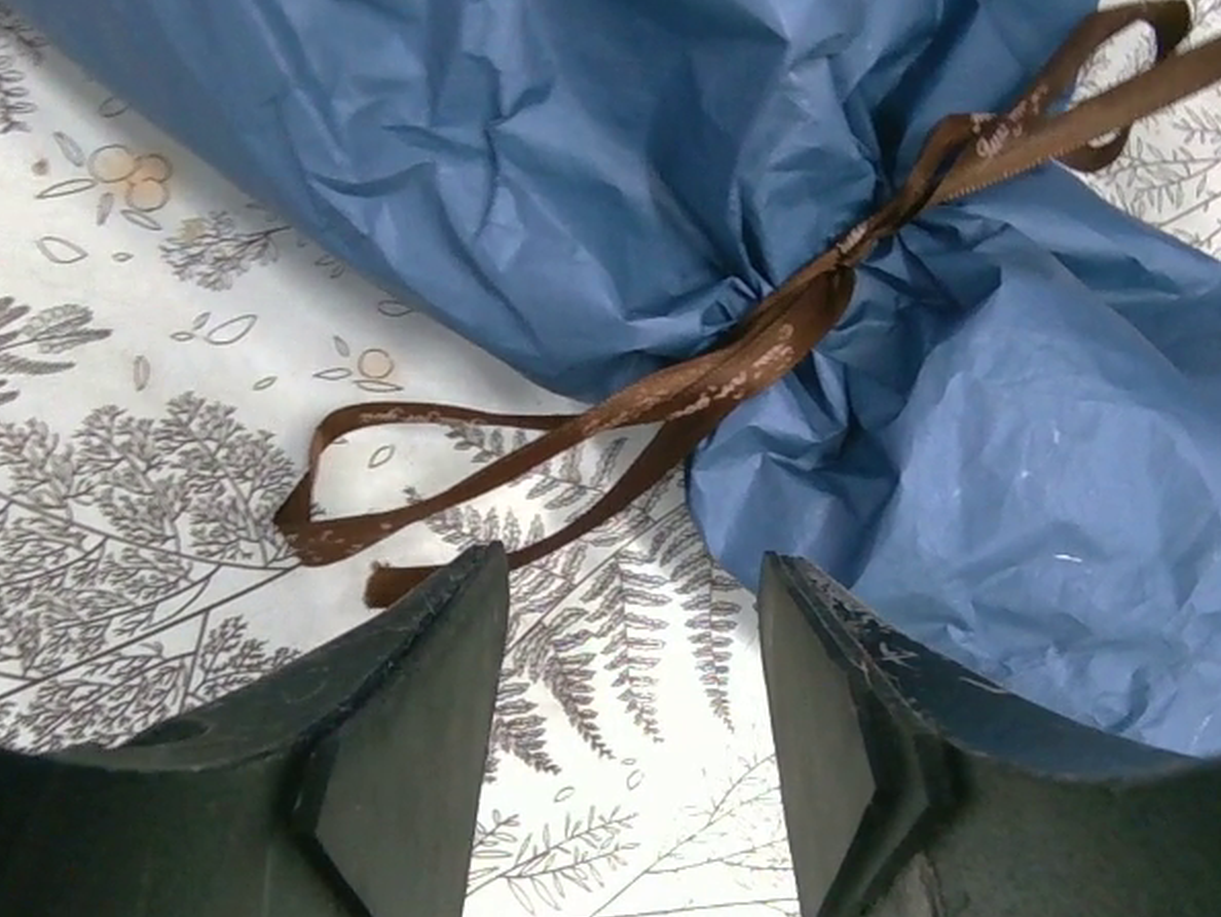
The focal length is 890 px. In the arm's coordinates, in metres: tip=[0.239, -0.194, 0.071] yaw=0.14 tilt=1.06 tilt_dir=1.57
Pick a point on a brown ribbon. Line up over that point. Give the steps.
Brown ribbon: at (983, 149)
Spot straight below the gripper: (572, 587)
Gap right in the image ≈ 0.073 m
Gap up in the image ≈ 0.089 m
Image right, in the arm's axes = (cos(yaw), sin(yaw)) = (cos(0.14), sin(0.14)) = (0.990, 0.140)
Image up, in the arm's axes = (-sin(yaw), cos(yaw)) = (-0.140, 0.990)
Move = gap right × image right + gap up × image up = 0.073 × (0.990, 0.140) + 0.089 × (-0.140, 0.990) = (0.060, 0.098) m
New position = tip + move = (0.239, -0.194) + (0.060, 0.098) = (0.299, -0.096) m
Distance to move = √(0.060² + 0.098²) = 0.115 m
Already lined up (within 0.02 m)? 0.115 ≥ 0.02, so no
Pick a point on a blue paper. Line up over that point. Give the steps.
Blue paper: at (578, 142)
Spot straight below the gripper: (572, 587)
Gap right in the image ≈ -0.010 m
Gap up in the image ≈ 0.079 m
Image right, in the arm's axes = (cos(yaw), sin(yaw)) = (cos(0.14), sin(0.14)) = (0.990, 0.140)
Image up, in the arm's axes = (-sin(yaw), cos(yaw)) = (-0.140, 0.990)
Move = gap right × image right + gap up × image up = -0.010 × (0.990, 0.140) + 0.079 × (-0.140, 0.990) = (-0.021, 0.077) m
New position = tip + move = (0.239, -0.194) + (-0.021, 0.077) = (0.218, -0.117) m
Distance to move = √((-0.021)² + 0.077²) = 0.080 m
Already lined up (within 0.02 m)? 0.080 ≥ 0.02, so no
